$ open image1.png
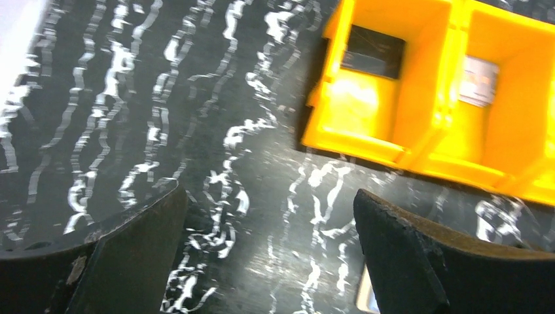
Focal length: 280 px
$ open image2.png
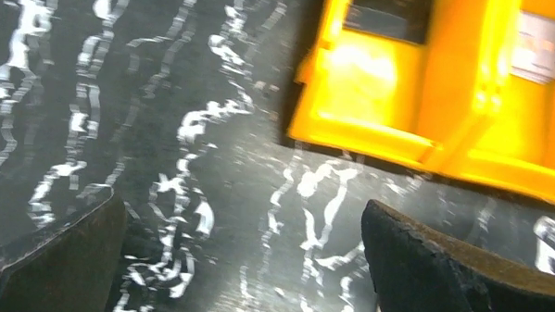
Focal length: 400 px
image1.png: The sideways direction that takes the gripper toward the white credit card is right.
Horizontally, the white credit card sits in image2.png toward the right.
